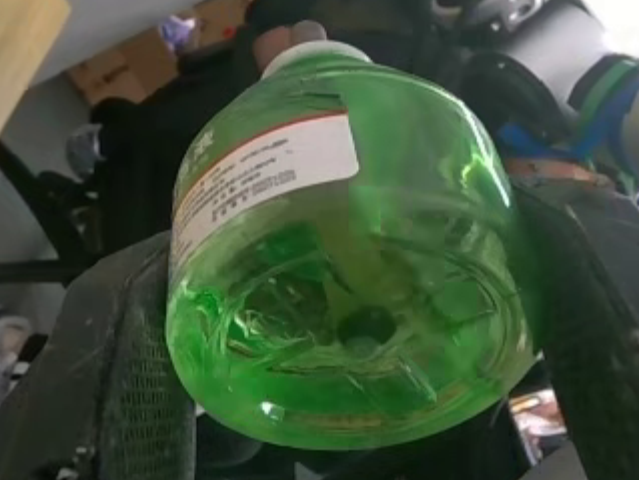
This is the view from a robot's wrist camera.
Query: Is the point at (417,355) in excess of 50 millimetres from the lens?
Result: Yes.
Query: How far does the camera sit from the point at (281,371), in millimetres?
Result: 94 millimetres.
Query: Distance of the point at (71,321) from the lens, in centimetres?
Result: 8.0 centimetres.
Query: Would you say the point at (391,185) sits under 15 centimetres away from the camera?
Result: Yes.
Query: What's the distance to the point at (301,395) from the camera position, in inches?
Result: 3.8 inches.
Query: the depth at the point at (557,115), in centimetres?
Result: 39.2 centimetres.
